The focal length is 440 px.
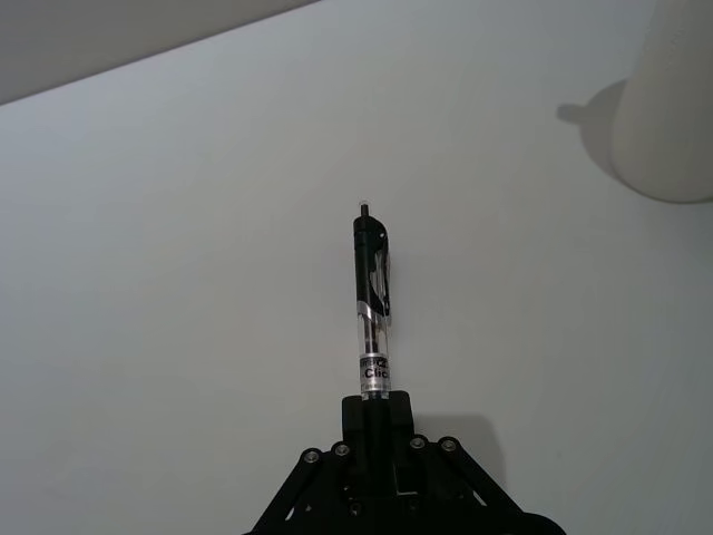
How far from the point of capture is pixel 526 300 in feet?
0.66

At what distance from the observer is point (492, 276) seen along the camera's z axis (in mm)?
208

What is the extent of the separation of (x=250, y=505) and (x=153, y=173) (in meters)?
0.19

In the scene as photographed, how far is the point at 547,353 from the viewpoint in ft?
0.62

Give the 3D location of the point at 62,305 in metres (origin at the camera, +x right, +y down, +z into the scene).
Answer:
(-0.153, 0.023, 0.225)

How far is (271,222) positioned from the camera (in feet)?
0.78

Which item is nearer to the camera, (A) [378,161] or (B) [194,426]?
(B) [194,426]

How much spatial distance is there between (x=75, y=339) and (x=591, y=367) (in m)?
0.24

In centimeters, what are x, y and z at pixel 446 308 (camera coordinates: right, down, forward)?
(4.0, 2.2, 20.3)

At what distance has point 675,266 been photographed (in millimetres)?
200

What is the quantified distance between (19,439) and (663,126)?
316 millimetres

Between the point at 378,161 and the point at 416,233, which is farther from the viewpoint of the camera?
the point at 378,161

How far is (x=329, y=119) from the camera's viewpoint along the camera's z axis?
270 millimetres

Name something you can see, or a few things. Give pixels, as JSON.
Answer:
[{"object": "clear-barrelled pen", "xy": [374, 302]}]

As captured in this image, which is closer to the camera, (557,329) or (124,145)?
(557,329)

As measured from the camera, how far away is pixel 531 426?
0.18 m

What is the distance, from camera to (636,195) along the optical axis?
219mm

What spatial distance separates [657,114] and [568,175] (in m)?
0.05
